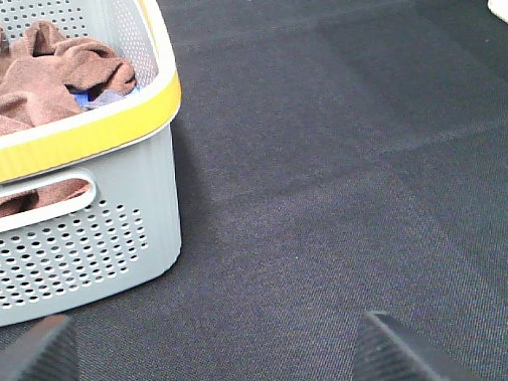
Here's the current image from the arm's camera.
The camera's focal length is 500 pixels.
- How far is the basket @ <58, 256> from the end effector fingertips?
- 10.2 in
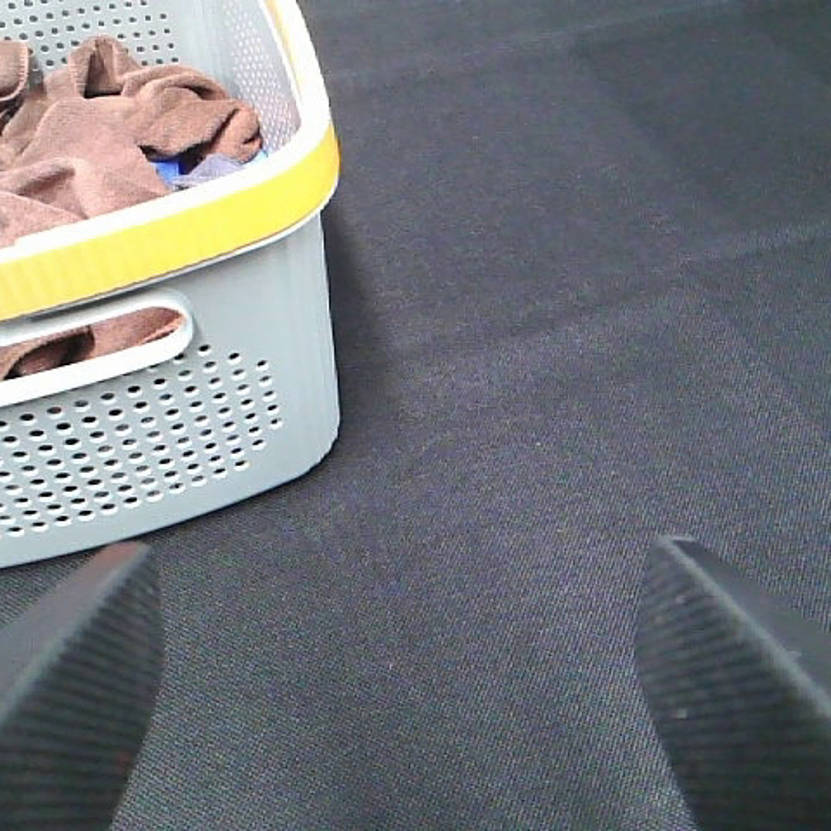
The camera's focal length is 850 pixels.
- How far is the towel @ <28, 182> from the end effector fingertips?
- 15.5 in
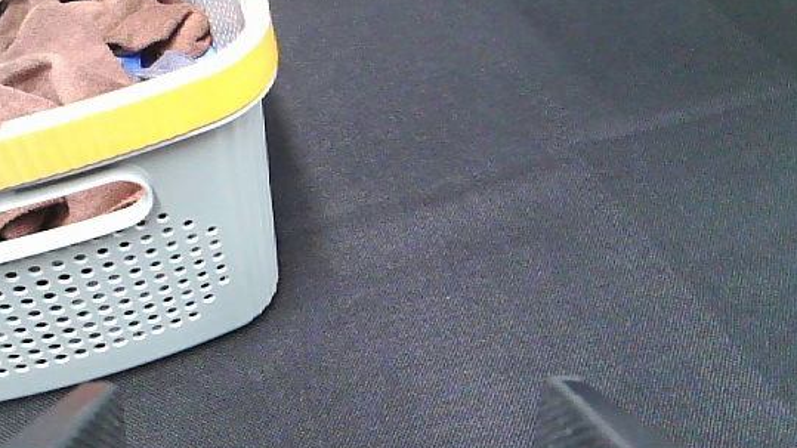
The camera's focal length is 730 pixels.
- How far is the basket @ <98, 296> from the end effector fingertips?
- 10.2 in
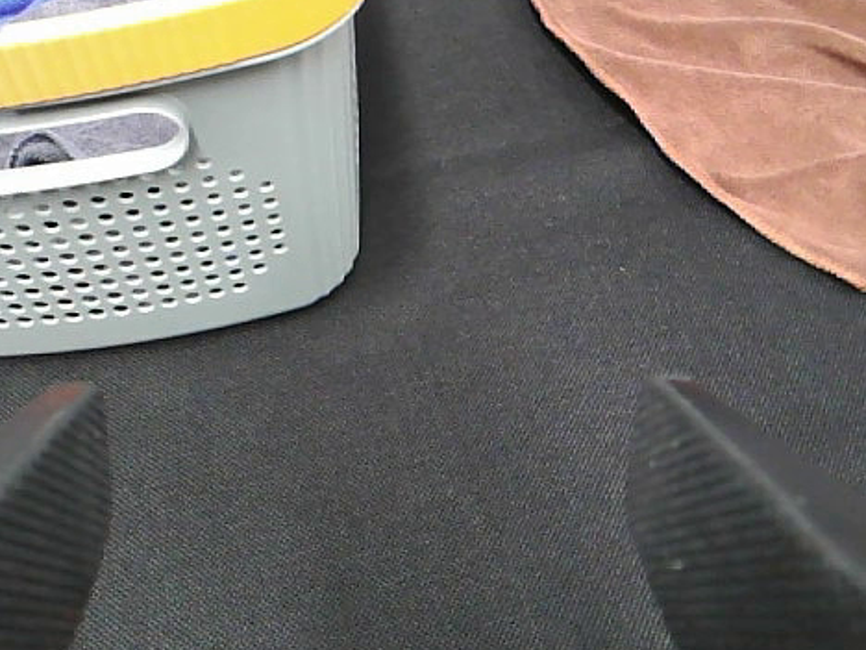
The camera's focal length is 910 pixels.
- How far is the basket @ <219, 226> from the end effector fingertips?
- 9.5 in
